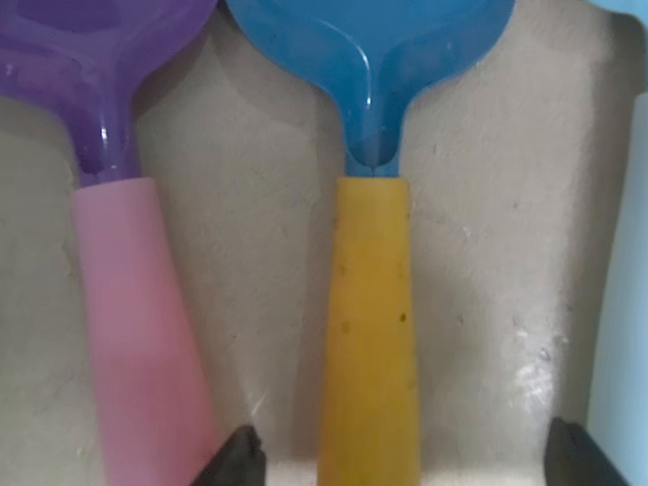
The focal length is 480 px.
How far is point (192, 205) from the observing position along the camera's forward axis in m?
0.125

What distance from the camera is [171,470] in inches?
4.59

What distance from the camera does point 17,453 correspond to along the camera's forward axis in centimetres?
14.1

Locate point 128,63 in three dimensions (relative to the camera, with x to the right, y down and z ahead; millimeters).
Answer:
(-43, -39, 115)

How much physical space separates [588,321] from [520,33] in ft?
0.226

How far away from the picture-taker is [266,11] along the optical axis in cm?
10.8

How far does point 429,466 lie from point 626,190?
80mm

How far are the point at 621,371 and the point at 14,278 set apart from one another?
14.4cm

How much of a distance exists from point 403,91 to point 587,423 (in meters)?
0.090

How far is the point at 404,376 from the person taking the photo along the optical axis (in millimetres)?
107

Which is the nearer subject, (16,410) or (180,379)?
(180,379)

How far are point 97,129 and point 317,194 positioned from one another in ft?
0.163

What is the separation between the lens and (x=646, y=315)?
9.9cm

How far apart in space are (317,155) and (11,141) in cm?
7.3

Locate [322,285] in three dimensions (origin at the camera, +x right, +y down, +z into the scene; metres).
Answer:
(0.001, 0.009, 0.123)

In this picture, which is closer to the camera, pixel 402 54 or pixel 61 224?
pixel 402 54

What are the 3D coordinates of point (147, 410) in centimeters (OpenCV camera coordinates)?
(-3.5, 3.2, 11.5)

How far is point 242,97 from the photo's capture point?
0.119 metres

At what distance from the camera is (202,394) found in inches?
4.84

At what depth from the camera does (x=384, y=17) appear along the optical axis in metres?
0.105

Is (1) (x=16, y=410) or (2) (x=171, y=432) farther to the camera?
(1) (x=16, y=410)
